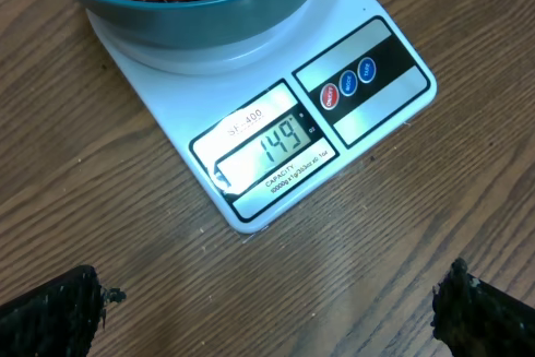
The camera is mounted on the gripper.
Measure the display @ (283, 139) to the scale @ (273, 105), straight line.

0.8 in.

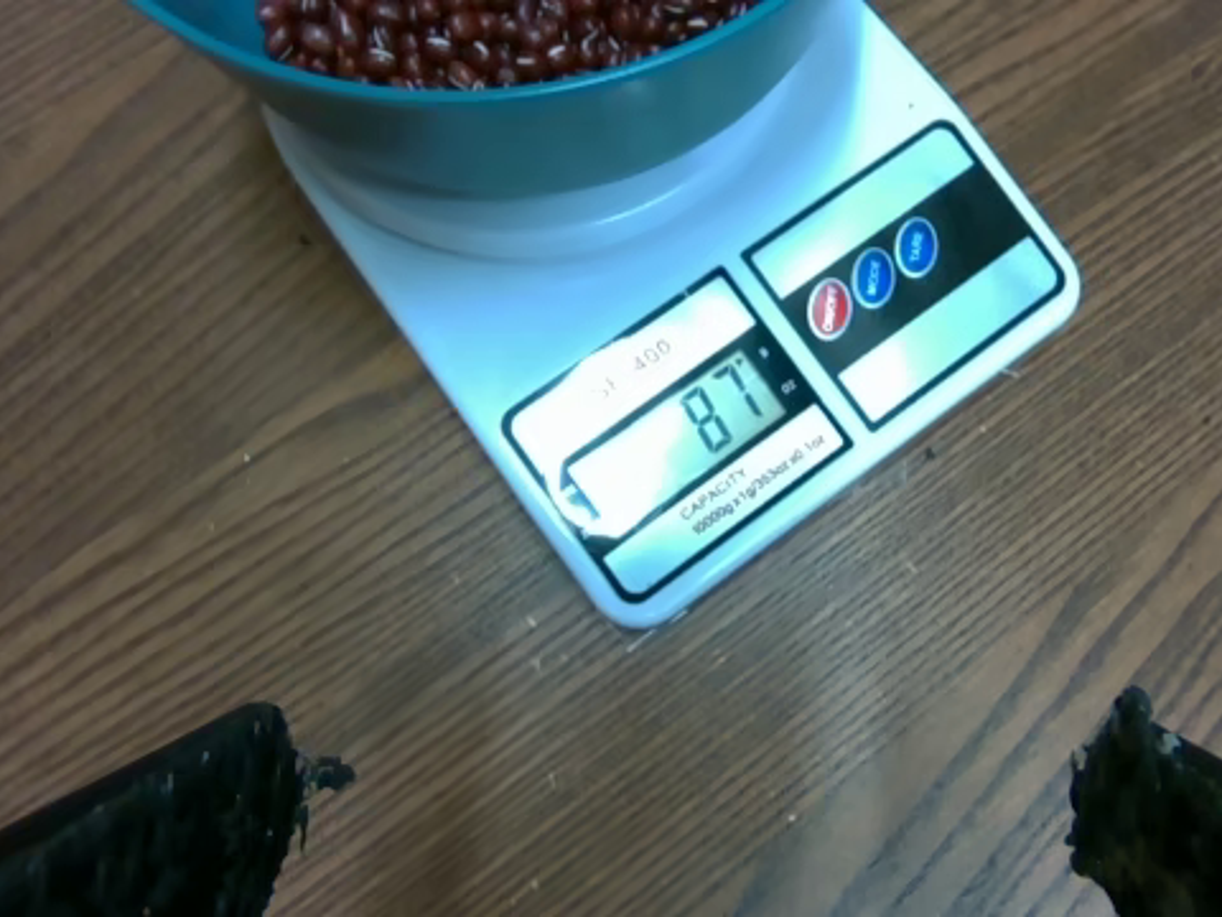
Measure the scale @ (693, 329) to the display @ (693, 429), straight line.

1.0 in.

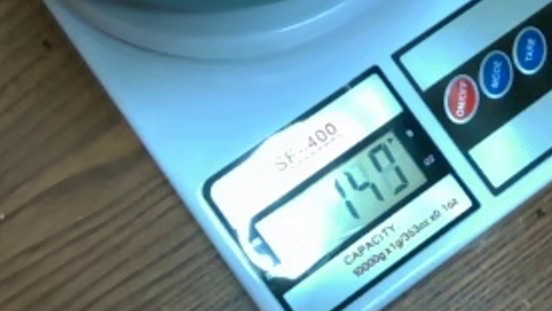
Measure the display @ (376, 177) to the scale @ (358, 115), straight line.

0.8 in.

